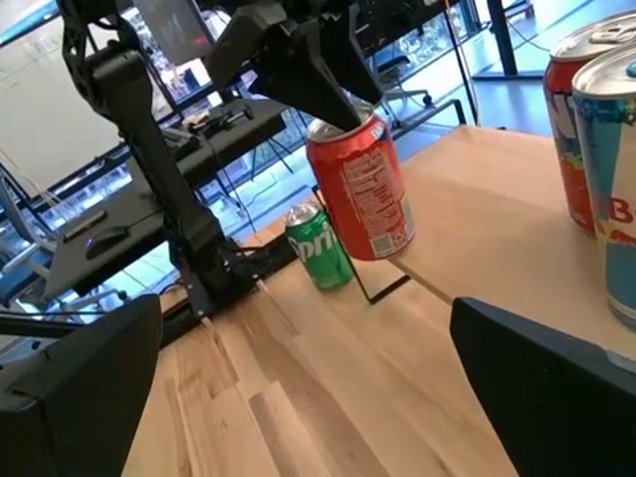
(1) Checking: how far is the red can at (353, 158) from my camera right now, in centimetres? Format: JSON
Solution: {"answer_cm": 30.7}
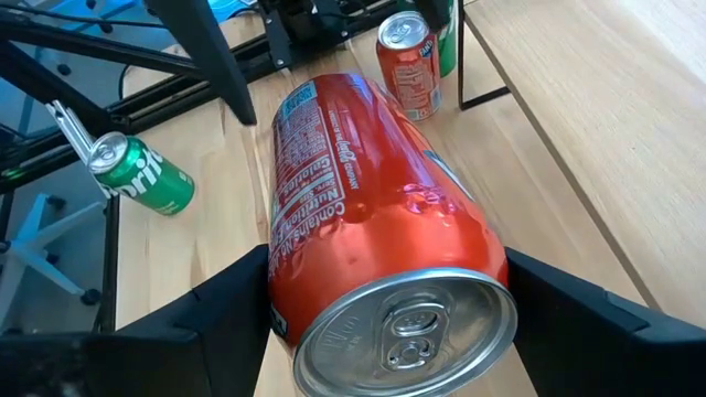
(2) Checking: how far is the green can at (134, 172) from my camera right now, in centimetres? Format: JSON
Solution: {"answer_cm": 40.9}
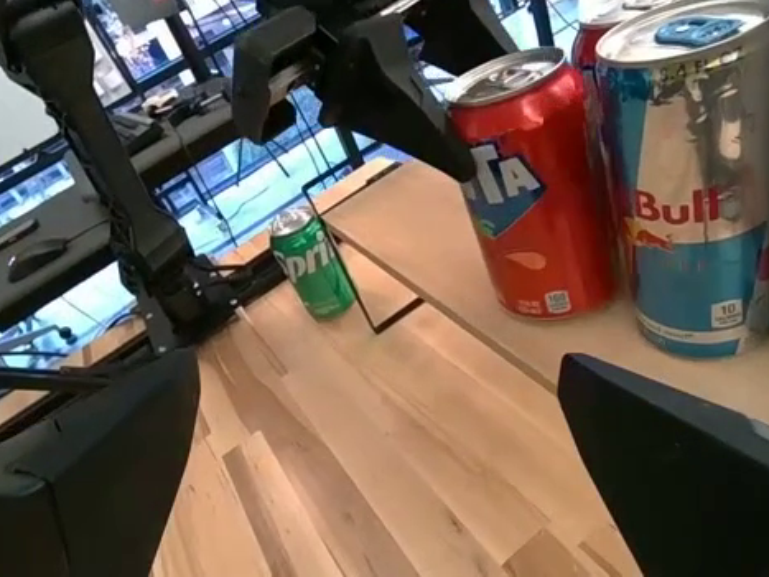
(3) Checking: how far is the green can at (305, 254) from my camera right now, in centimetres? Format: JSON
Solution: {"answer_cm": 55.7}
